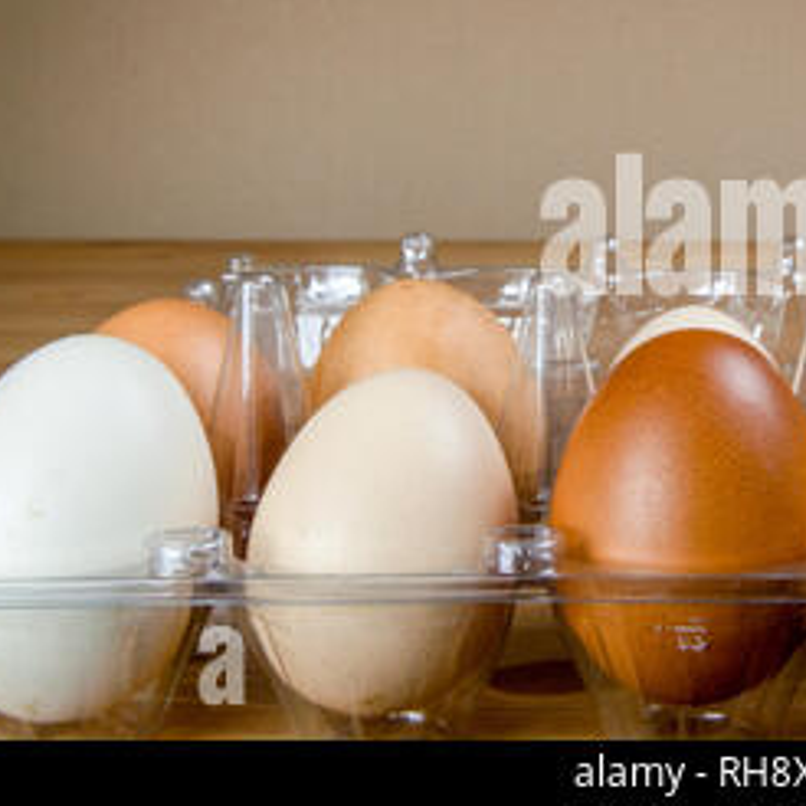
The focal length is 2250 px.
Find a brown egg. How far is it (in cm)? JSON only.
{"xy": [692, 512], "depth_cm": 34.5}
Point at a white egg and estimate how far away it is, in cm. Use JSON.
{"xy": [381, 522], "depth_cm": 34.8}
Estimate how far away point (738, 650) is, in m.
0.34
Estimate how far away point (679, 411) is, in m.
0.35
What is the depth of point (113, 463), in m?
0.36
